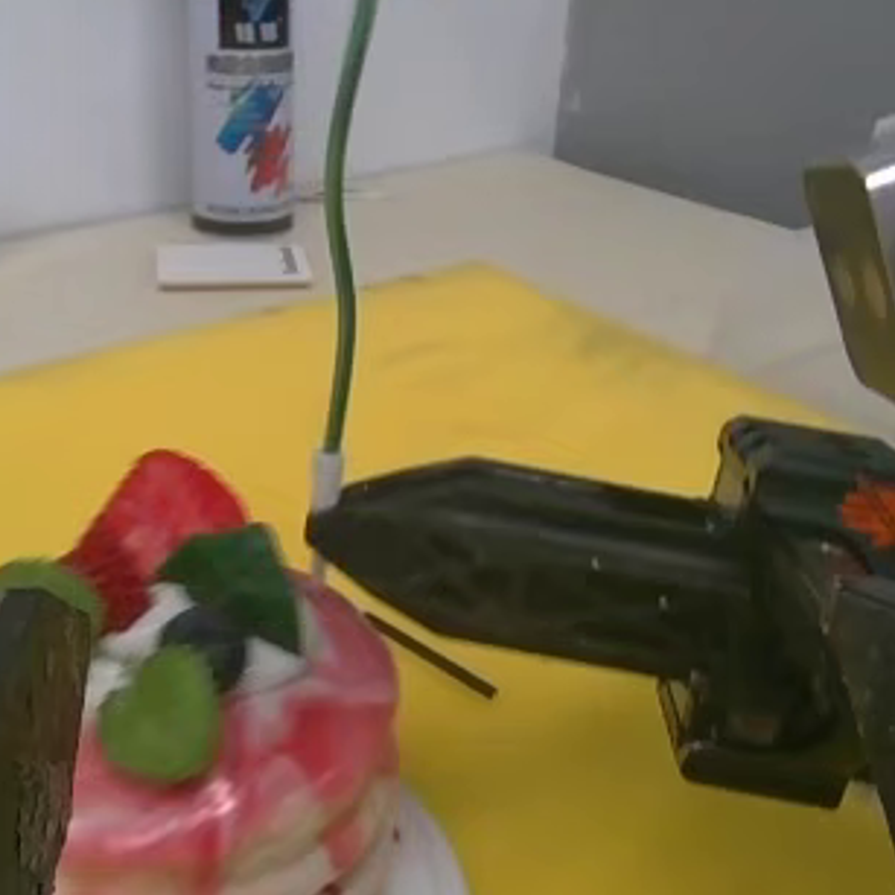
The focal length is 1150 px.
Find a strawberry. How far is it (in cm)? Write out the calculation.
Location: (167, 499)
Edges: (90, 580), (212, 475)
Size in the image = √((212 - 90)² + (580 - 475)²) = 161 px
Real size ≈ 2.7 cm
Distance = focal length × real size / size in the image = 1150 × 2.7 / 161 = 19.3 cm
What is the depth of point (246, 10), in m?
0.604
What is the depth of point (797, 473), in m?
0.181
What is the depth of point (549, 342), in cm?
50.6
